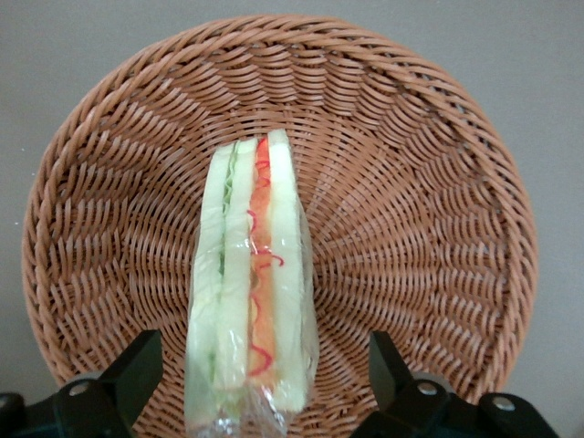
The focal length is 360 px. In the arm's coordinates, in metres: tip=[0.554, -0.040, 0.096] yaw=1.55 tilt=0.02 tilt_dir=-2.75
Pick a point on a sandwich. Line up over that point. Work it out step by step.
Sandwich: pixel (251, 274)
Spot straight below the gripper: (268, 337)
Gap right in the image ≈ -0.007 m
Gap up in the image ≈ 0.032 m
Image right, in the arm's axes = (cos(yaw), sin(yaw)) = (cos(1.55), sin(1.55)) = (0.021, 1.000)
Image up, in the arm's axes = (-sin(yaw), cos(yaw)) = (-1.000, 0.021)
Move = gap right × image right + gap up × image up = -0.007 × (0.021, 1.000) + 0.032 × (-1.000, 0.021) = (-0.032, -0.006) m
New position = tip + move = (0.554, -0.040) + (-0.032, -0.006) = (0.522, -0.046) m
Distance to move = √((-0.032)² + (-0.006)²) = 0.033 m
Already lined up (within 0.02 m)? 0.033 ≥ 0.02, so no
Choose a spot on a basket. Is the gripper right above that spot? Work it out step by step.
Basket: pixel (411, 182)
Spot straight below the gripper: (268, 337)
Gap right in the image ≈ 0.090 m
Gap up in the image ≈ 0.068 m
Image right, in the arm's axes = (cos(yaw), sin(yaw)) = (cos(1.55), sin(1.55)) = (0.021, 1.000)
Image up, in the arm's axes = (-sin(yaw), cos(yaw)) = (-1.000, 0.021)
Move = gap right × image right + gap up × image up = 0.090 × (0.021, 1.000) + 0.068 × (-1.000, 0.021) = (-0.066, 0.091) m
New position = tip + move = (0.554, -0.040) + (-0.066, 0.091) = (0.488, 0.051) m
Distance to move = √((-0.066)² + 0.091²) = 0.112 m
Lined up (within 0.02 m)? 0.112 ≥ 0.02, so no
